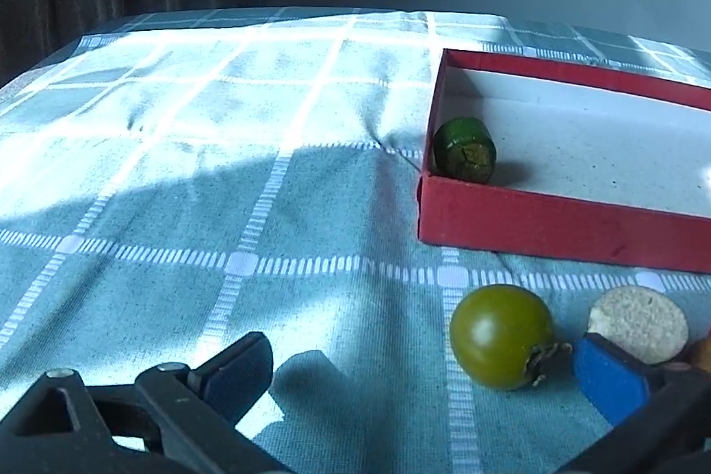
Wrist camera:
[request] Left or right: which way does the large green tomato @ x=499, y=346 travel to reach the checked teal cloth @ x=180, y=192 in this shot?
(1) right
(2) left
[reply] 2
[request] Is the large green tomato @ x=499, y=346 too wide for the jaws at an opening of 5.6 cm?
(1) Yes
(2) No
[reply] 2
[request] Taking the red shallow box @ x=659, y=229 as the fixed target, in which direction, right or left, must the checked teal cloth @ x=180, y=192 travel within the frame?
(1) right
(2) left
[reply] 1
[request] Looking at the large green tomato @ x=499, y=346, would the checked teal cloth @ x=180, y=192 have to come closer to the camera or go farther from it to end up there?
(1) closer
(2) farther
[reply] 1
